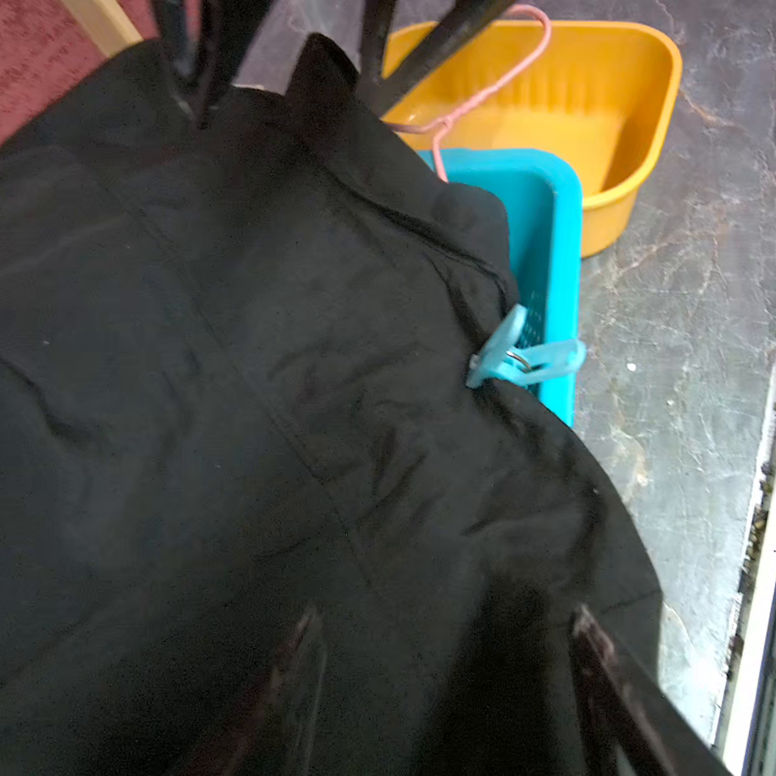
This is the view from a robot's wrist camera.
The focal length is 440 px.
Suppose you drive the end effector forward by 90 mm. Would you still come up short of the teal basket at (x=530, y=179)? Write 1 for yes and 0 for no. 1
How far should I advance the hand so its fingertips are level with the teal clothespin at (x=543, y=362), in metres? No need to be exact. 0.09 m from the fingertips.
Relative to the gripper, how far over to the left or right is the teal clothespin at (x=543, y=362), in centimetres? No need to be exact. 4 cm to the right.
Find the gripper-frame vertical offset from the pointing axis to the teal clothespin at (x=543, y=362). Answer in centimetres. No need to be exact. It's 2 cm up in the gripper's frame.
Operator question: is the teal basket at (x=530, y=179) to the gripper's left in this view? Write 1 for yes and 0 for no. 0
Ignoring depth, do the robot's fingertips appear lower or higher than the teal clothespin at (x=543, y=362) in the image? The robot's fingertips are lower in the image.
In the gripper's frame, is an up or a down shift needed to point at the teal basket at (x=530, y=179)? You'd move up.
